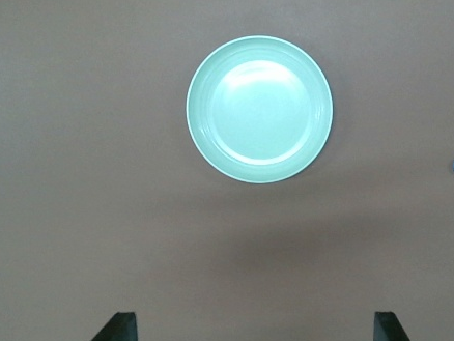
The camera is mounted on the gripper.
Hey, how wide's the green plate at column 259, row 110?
198 millimeters

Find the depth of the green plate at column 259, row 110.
560 millimeters

